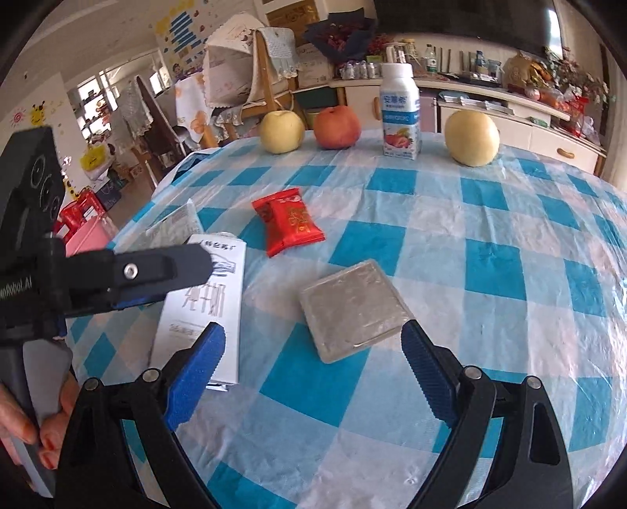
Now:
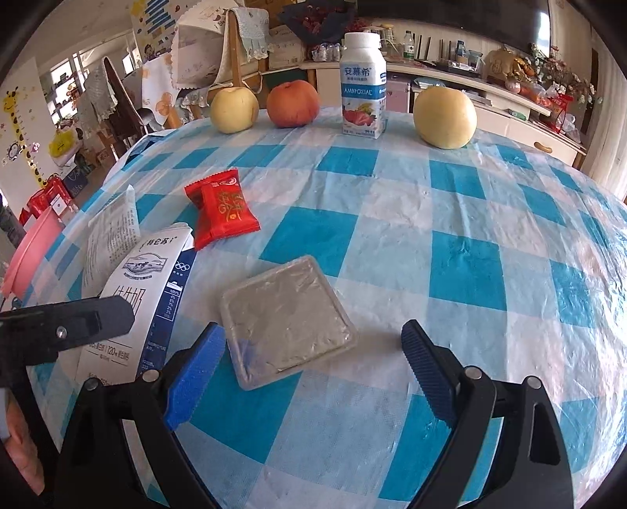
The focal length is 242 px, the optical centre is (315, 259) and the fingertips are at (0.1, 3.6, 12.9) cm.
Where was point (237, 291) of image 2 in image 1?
[315, 288]
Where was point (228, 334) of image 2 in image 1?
[309, 321]
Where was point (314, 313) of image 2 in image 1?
[380, 302]
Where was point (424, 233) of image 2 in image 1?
[459, 241]
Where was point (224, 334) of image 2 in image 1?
[306, 321]
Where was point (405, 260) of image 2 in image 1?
[445, 262]
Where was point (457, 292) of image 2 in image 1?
[486, 286]
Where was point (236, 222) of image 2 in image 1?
[305, 233]
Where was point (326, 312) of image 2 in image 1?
[389, 301]
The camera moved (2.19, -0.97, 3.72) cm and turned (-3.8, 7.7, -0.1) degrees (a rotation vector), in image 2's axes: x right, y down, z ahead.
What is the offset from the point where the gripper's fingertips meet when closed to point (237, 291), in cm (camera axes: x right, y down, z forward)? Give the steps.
Same point in image 1: (315, 288)
Lens distortion: too large to triangulate
Depth by eye ≈ 13.6 cm
Right of the camera ≈ -4.6 cm
Down from the camera ≈ 1.9 cm
Offset = (right, down, depth) - fingertips = (-4.6, 1.9, 13.6) - (0.1, 3.6, 12.9) = (-4.7, -1.7, 0.7) cm
Between the fingers? maybe
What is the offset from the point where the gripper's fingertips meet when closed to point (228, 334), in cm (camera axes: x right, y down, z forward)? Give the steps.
Same point in image 1: (309, 321)
Lens distortion: too large to triangulate
Depth by eye ≈ 11.9 cm
Right of the camera ≈ -4.7 cm
Down from the camera ≈ 4.1 cm
Offset = (right, down, depth) - fingertips = (-4.7, 4.1, 11.9) - (0.1, 3.6, 12.9) = (-4.8, 0.5, -1.0) cm
Between the fingers? maybe
